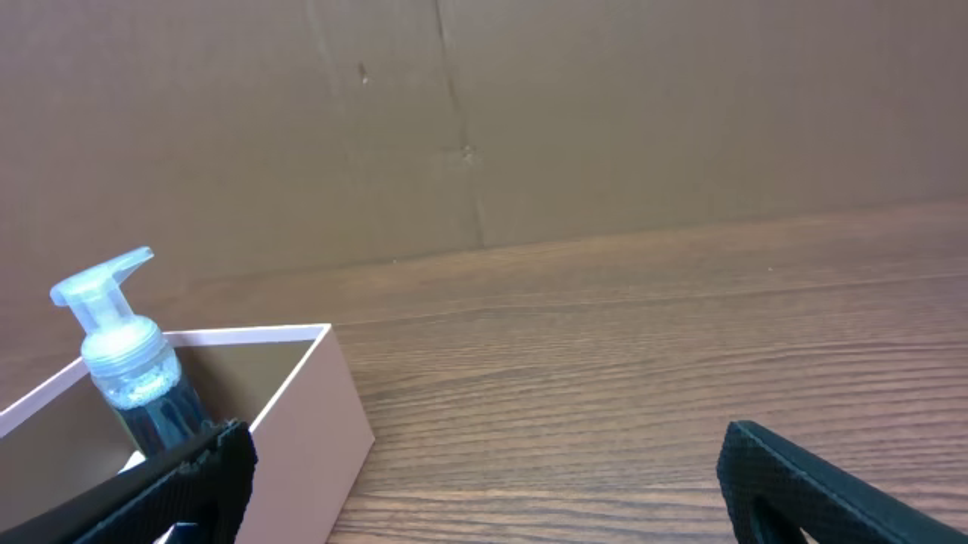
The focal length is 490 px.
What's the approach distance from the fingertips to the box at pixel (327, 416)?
6.5 in along the approach axis.
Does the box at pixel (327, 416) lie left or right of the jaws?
Left, that's it.
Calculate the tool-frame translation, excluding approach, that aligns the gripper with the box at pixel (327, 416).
Move 3.8 in left and 5.4 in down.
